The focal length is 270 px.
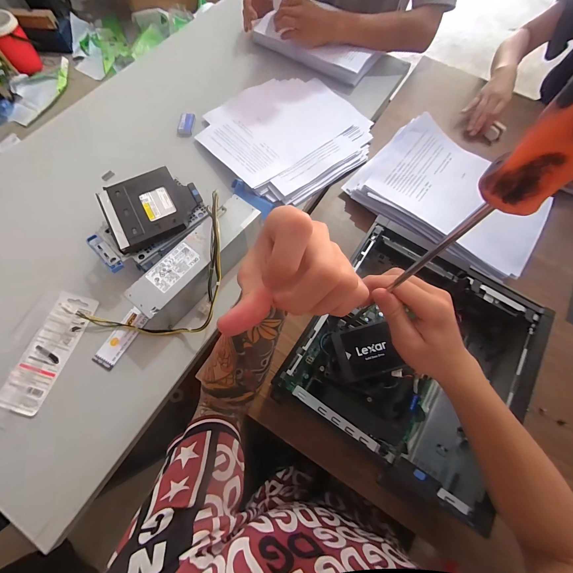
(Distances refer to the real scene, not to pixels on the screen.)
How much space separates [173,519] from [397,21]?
1.023m

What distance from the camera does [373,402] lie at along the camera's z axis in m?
0.366

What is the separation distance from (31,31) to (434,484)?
3.047 meters

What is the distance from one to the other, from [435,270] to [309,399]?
0.288m

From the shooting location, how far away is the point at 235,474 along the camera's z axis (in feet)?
0.932

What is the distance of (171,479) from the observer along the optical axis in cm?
25.9

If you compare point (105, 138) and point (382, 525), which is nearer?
point (382, 525)

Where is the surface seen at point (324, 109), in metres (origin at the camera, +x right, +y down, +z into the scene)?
(0.089, -0.416, 0.624)

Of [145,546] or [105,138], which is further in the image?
[105,138]

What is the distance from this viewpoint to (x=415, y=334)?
24.6cm

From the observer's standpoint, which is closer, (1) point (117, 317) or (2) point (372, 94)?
(1) point (117, 317)

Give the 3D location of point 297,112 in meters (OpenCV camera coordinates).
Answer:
(0.026, -0.404, 0.617)

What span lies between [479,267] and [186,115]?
691 mm

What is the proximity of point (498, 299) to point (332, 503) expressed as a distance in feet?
1.395

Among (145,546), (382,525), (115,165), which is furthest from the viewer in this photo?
(115,165)

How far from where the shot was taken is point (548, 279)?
1.694ft

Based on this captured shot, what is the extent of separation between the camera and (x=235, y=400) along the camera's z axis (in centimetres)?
33.1

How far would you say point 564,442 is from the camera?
1.375 feet

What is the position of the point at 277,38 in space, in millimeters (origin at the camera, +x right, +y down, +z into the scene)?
(-23, -638, 683)

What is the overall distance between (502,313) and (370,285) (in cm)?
28.8

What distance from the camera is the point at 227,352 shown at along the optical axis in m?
0.305

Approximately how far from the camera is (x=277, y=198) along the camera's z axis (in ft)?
1.748

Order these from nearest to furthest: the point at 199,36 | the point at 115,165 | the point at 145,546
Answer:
the point at 145,546
the point at 115,165
the point at 199,36
